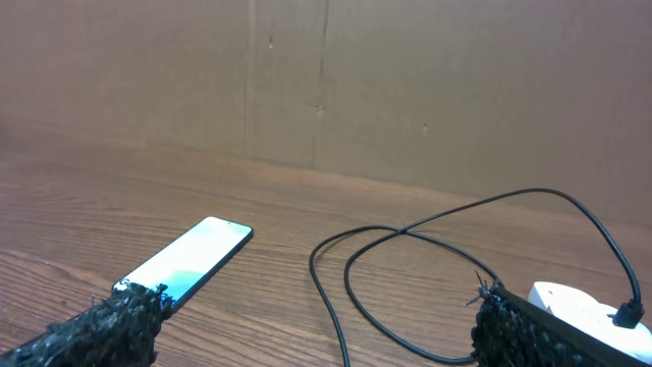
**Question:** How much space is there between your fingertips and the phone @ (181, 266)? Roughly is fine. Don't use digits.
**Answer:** thirteen inches

